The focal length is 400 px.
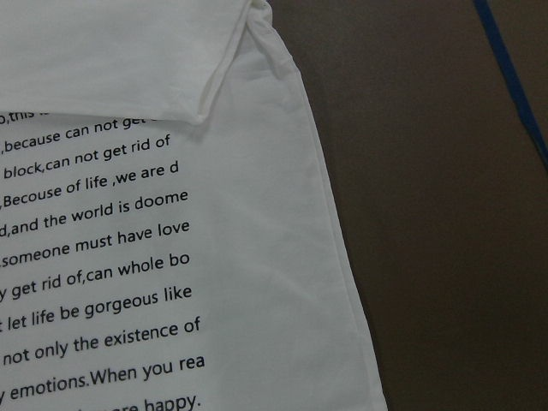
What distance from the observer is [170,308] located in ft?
0.867

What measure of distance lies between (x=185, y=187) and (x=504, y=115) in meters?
0.231

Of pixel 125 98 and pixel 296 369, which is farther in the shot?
pixel 125 98

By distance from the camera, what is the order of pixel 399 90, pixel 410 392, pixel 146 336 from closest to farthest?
pixel 410 392 → pixel 146 336 → pixel 399 90

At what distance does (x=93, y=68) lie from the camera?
314 millimetres

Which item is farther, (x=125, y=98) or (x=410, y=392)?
(x=125, y=98)

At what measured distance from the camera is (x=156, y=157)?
0.293 meters

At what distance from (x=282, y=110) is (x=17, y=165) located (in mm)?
208

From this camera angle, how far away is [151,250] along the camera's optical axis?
275 millimetres

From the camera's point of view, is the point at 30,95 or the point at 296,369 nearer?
the point at 296,369

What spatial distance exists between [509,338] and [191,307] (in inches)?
7.91

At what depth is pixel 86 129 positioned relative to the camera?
305mm

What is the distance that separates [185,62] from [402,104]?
0.167 m

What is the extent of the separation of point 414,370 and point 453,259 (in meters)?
0.074

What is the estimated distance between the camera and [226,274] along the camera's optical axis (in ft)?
0.874

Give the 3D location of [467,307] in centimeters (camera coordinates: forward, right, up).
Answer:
(24.8, 12.1, -6.5)

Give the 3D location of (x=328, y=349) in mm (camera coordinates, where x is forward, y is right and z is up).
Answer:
(249, 33, -91)

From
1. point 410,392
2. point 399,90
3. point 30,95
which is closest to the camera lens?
point 410,392

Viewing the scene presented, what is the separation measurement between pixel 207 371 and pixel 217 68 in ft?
0.717

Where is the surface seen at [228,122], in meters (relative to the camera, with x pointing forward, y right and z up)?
(0.293, -0.035, 0.061)

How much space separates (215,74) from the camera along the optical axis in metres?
0.306

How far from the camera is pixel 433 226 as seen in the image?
263 millimetres

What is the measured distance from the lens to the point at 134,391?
0.254 meters
